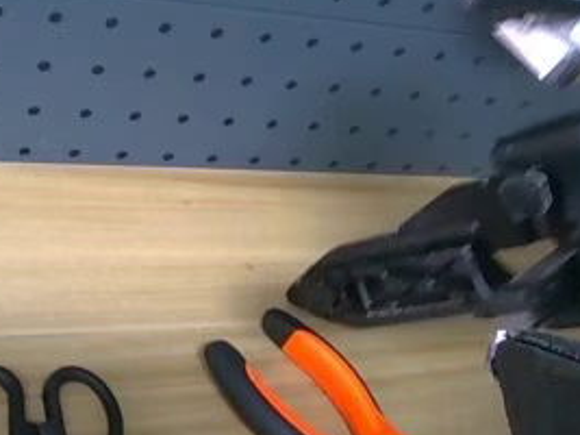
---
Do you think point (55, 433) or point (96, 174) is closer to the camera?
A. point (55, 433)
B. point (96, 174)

A. point (55, 433)

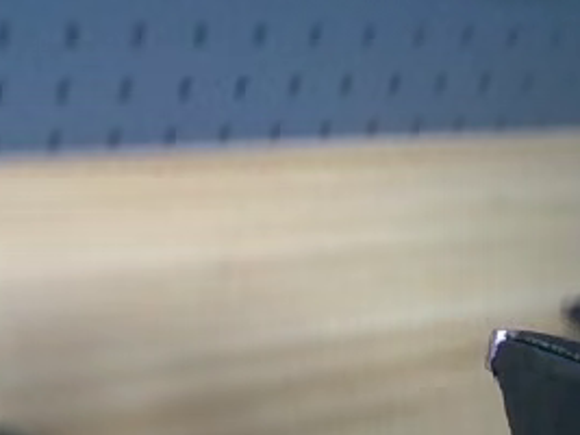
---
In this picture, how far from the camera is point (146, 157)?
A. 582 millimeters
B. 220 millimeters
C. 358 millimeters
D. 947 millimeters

C. 358 millimeters

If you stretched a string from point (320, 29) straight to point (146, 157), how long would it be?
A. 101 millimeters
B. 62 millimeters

A. 101 millimeters

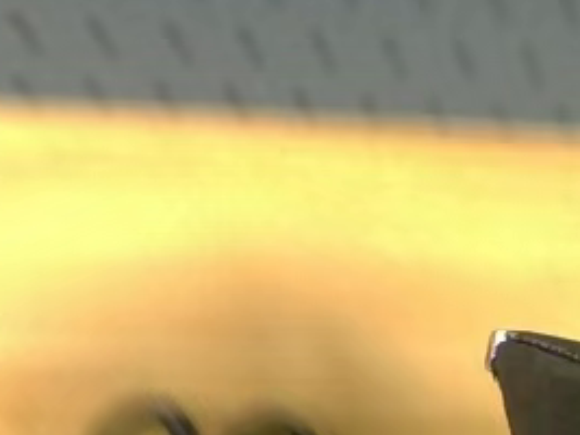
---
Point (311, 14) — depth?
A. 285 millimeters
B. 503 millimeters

A. 285 millimeters

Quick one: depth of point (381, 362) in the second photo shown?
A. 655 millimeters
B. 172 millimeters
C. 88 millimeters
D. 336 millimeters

D. 336 millimeters

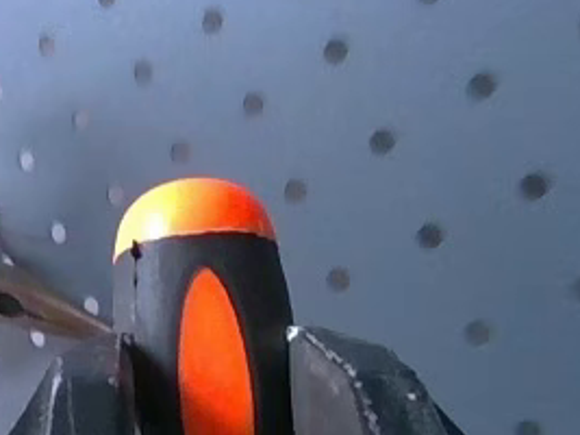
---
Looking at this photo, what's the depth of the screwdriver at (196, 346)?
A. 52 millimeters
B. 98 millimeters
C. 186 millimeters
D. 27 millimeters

B. 98 millimeters

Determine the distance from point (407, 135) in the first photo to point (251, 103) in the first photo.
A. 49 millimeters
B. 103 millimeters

B. 103 millimeters

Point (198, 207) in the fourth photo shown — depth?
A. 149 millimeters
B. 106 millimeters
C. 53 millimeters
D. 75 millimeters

B. 106 millimeters

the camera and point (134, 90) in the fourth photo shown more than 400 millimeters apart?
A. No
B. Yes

A. No

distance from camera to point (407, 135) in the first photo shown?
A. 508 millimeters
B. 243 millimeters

A. 508 millimeters

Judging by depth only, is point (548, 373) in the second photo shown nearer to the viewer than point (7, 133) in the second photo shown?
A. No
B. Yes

B. Yes

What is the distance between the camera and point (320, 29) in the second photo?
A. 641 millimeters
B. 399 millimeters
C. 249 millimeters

B. 399 millimeters

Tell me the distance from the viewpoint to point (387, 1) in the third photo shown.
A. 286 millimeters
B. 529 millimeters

A. 286 millimeters

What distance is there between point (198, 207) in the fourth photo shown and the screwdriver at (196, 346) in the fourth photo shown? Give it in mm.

18 millimeters

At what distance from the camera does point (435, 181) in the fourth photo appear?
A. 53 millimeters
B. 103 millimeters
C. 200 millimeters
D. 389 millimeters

C. 200 millimeters

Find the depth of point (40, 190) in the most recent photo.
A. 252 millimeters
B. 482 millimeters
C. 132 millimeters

A. 252 millimeters

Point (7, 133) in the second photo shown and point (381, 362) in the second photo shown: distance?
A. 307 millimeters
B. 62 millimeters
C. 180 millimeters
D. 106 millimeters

C. 180 millimeters

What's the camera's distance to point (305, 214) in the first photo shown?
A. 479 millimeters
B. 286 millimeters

A. 479 millimeters

